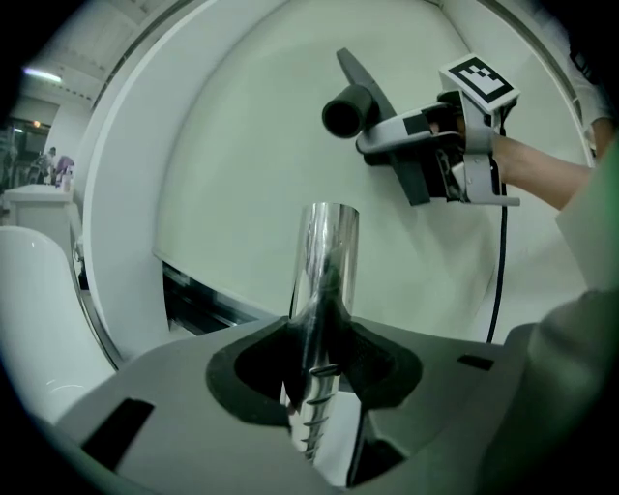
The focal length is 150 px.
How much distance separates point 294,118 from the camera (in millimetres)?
213

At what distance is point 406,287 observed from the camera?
197 millimetres

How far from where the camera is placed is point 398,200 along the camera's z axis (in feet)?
0.656

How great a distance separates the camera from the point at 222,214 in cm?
23.8

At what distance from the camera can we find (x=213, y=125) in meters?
0.236

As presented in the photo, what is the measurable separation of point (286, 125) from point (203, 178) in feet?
0.637

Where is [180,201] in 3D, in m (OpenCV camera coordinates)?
(-0.291, -0.099, 0.256)

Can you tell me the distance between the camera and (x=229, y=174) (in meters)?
0.235

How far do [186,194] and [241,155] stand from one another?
0.510 ft

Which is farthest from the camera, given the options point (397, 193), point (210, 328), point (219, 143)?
point (210, 328)

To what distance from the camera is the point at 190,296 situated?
0.523 metres

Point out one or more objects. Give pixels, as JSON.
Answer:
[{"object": "wand", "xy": [324, 267]}]

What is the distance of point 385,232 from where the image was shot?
0.678ft

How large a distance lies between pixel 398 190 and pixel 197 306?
0.757 metres

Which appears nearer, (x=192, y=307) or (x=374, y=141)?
(x=374, y=141)

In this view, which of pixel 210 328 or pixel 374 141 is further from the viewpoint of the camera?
pixel 210 328

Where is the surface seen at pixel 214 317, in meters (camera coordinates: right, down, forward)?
(-0.382, 0.285, 0.484)

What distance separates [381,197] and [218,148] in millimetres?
324
